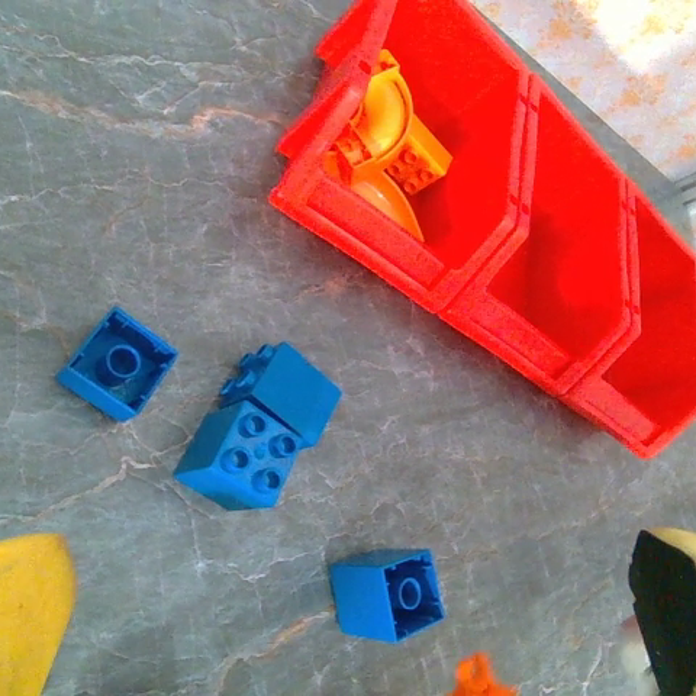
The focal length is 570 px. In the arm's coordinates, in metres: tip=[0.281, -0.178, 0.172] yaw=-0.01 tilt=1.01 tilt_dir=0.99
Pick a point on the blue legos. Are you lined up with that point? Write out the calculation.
Blue legos: at (258, 428)
Where the gripper would land, going straight down: (72, 557)
Error right in the picture ≈ 0.054 m
Error up in the picture ≈ 0.050 m
Picture right, in the arm's axes = (cos(yaw), sin(yaw)) = (cos(-0.01), sin(-0.01)) = (1.000, -0.010)
Picture up, in the arm's axes = (-sin(yaw), cos(yaw)) = (0.010, 1.000)
Move = error right * picture right + error up * picture up = 0.054 * (1.000, -0.010) + 0.050 * (0.010, 1.000) = (0.054, 0.049) m
Target = tip + move = (0.281, -0.178) + (0.054, 0.049) = (0.335, -0.129) m
Length of the move = sqrt(0.054^2 + 0.049^2) = 0.073 m
Lined up (within 0.02 m)? 0.073 >= 0.02, so no
